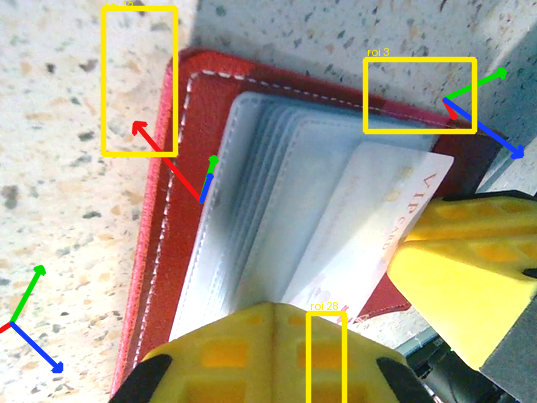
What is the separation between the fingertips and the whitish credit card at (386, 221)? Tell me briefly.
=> I'd put it at 4.7 cm.
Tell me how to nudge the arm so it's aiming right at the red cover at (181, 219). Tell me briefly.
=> Roughly 1.9 cm left and 4.0 cm up.
